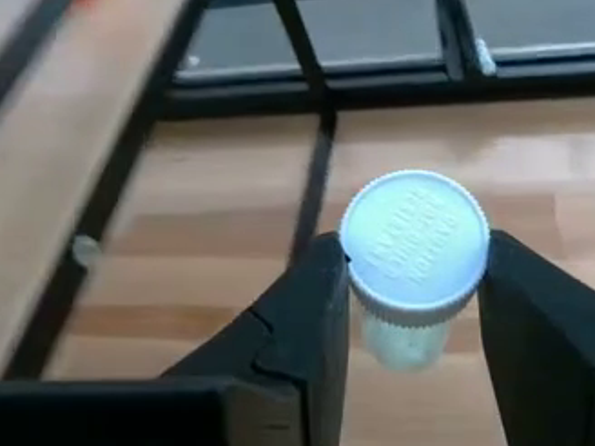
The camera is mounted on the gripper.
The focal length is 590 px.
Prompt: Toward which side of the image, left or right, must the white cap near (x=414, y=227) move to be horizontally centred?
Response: Left.

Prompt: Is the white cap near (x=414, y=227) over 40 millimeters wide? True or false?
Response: False.

